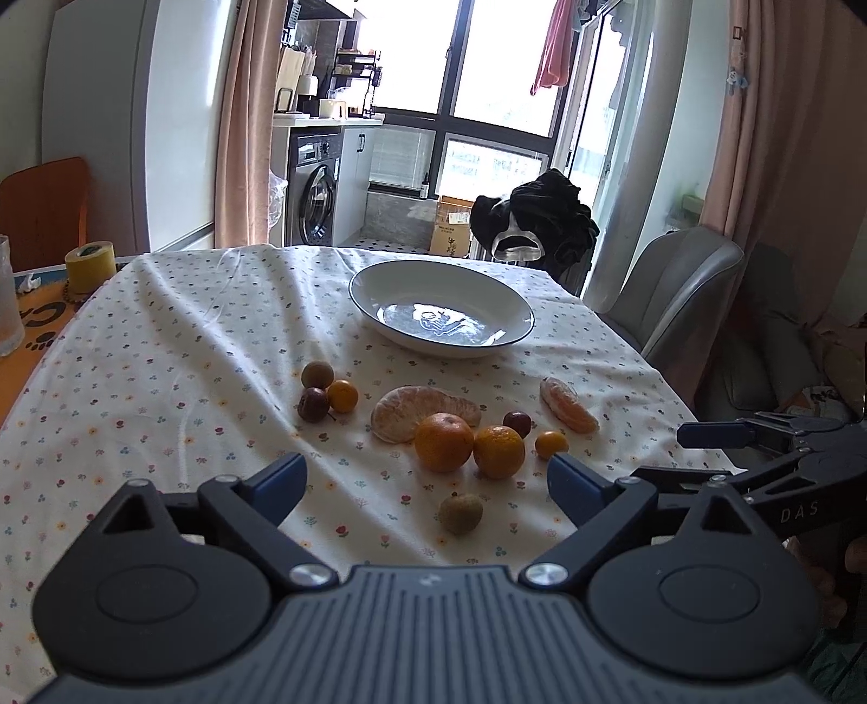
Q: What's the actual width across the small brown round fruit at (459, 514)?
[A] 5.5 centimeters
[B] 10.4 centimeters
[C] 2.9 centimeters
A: [C]
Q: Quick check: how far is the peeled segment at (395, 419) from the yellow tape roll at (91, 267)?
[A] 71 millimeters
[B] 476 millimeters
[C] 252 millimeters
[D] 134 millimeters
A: [B]
